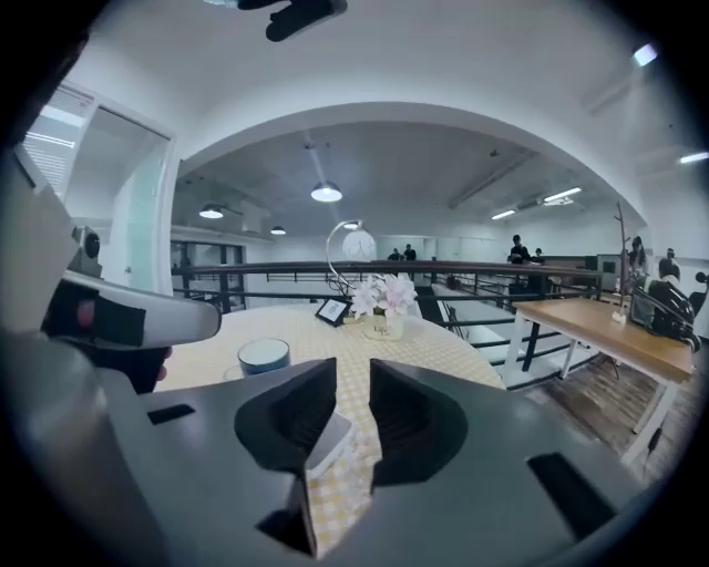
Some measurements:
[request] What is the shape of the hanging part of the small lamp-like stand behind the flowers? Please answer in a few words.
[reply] Round
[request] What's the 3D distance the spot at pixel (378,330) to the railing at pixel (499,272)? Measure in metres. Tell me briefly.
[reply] ~1.035 m
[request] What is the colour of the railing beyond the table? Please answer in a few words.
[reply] Black or very dark
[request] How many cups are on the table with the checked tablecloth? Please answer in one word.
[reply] One
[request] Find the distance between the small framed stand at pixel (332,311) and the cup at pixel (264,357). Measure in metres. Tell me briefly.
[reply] approx 0.431 m
